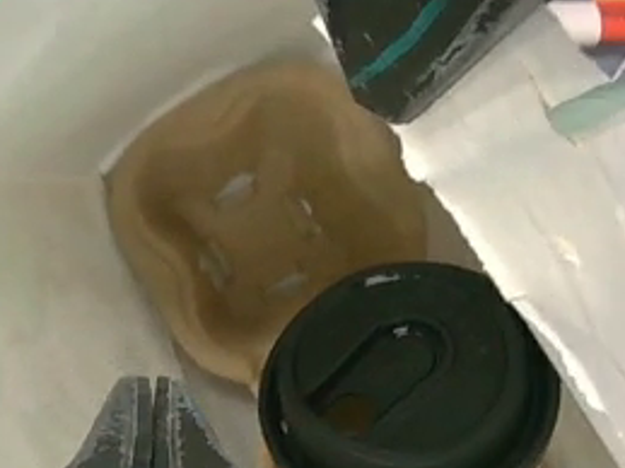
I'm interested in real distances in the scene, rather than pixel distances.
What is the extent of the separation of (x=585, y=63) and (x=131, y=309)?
0.221 m

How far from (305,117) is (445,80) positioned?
8.79 inches

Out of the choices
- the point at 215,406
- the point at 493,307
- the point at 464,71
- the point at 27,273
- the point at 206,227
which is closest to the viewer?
the point at 464,71

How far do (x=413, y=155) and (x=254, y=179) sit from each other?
0.214 meters

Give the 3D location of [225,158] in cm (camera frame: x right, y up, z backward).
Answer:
(-3.5, 3.0, -37.5)

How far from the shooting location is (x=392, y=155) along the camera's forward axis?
36.5 cm

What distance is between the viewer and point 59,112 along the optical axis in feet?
0.799

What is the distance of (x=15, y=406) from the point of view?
0.735ft

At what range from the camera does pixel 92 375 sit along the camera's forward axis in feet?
0.900

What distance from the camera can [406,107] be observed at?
0.522 ft

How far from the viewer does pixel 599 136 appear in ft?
0.459

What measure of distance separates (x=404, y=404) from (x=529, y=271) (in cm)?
11.6

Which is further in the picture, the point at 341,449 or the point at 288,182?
the point at 288,182

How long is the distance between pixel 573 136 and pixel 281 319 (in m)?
0.226

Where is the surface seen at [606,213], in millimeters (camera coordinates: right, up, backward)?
(42, 3, -145)

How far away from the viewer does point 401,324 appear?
28.8 cm

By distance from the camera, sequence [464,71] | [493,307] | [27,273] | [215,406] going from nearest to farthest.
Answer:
[464,71], [27,273], [493,307], [215,406]

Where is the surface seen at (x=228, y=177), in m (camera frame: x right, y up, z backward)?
(-0.034, 0.023, -0.379)

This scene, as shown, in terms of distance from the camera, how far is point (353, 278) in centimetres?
30.1

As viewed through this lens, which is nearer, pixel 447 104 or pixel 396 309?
pixel 447 104

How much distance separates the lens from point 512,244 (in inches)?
6.55

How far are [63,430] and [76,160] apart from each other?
0.101 meters

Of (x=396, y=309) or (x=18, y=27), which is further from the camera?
(x=396, y=309)
